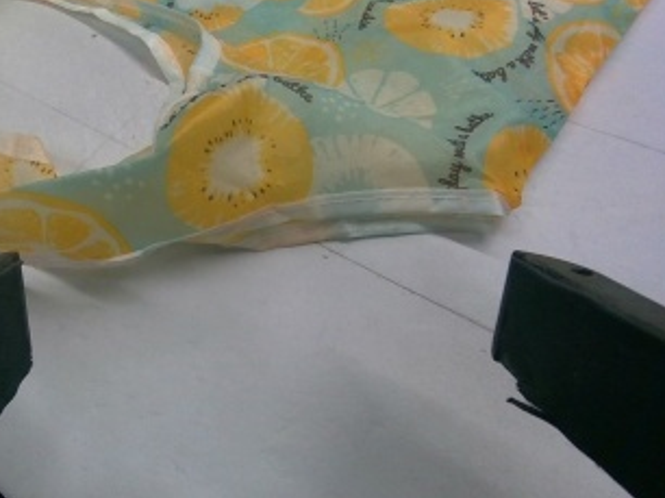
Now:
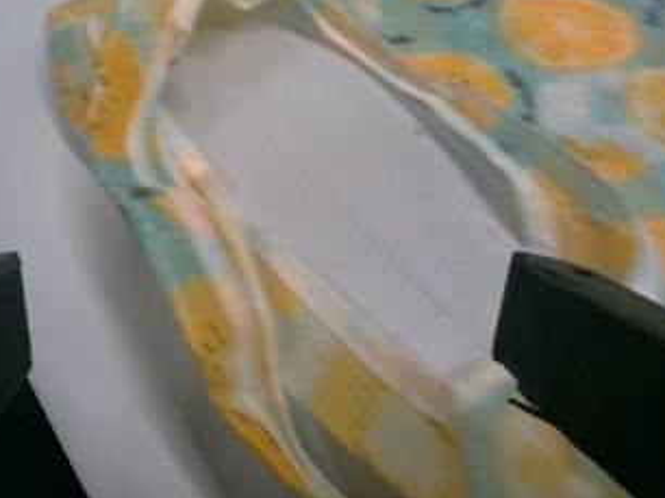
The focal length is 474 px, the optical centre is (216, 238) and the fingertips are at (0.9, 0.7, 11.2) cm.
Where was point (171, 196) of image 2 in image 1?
out of view
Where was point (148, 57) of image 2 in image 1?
out of view
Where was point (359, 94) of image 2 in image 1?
[49, 23]
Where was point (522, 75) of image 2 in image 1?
out of view
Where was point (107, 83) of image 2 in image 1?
out of view
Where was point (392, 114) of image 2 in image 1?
[75, 30]
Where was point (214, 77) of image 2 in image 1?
out of view
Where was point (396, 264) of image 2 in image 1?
[79, 121]
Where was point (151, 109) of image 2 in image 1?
out of view
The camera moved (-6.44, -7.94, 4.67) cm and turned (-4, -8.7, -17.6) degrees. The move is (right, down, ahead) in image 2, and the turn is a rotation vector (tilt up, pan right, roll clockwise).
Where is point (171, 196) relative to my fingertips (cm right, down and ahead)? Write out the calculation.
Same point in image 1: out of view, so can't triangulate
Estimated depth ≈ 11.4 cm
Right of the camera = (x - centre x) * depth / focal length = (171 - 216) * 11.4 / 474 = -1.1 cm
Down from the camera = (y - centre y) * depth / focal length = (196 - 238) * 11.4 / 474 = -1.0 cm
From the fingertips = (right, down, depth) - fingertips = (-1.1, -1.0, 11.4) - (0.9, 0.7, 11.2) = (-2.0, -1.7, 0.2) cm
Would the fingertips close on that exact spot? maybe
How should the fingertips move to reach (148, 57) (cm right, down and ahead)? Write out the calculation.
Same point in image 1: out of view, so can't triangulate
Estimated depth ≈ 15.2 cm
Right of the camera = (x - centre x) * depth / focal length = (148 - 216) * 15.2 / 474 = -2.2 cm
Down from the camera = (y - centre y) * depth / focal length = (57 - 238) * 15.2 / 474 = -5.8 cm
From the fingertips = (right, down, depth) - fingertips = (-2.2, -5.8, 15.2) - (0.9, 0.7, 11.2) = (-3.1, -6.5, 4.0) cm
Would the fingertips close on that exact spot? no
